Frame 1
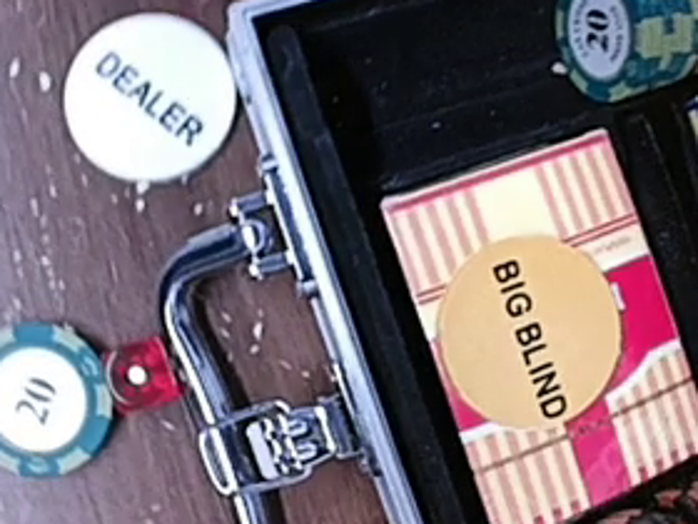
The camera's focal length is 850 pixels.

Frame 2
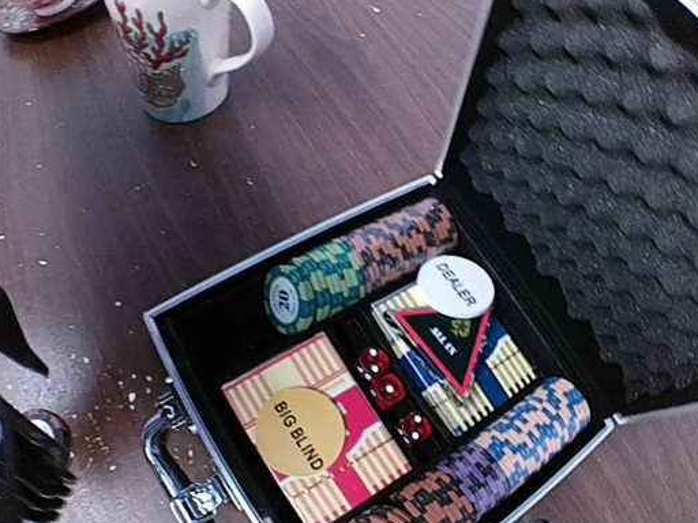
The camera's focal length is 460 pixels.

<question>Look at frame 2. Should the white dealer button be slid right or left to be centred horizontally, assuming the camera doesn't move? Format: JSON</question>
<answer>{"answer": "left"}</answer>
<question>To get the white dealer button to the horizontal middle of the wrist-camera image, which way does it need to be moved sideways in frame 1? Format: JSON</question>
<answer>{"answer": "right"}</answer>
